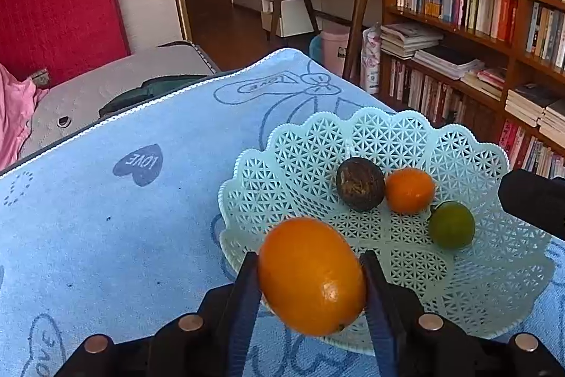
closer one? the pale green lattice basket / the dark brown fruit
The pale green lattice basket sits closer.
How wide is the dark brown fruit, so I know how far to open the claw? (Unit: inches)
Around 1.5 inches across.
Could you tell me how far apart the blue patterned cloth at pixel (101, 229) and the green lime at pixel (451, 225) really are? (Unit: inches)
The distance is about 11.6 inches.
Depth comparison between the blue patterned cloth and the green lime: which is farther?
Farther: the blue patterned cloth
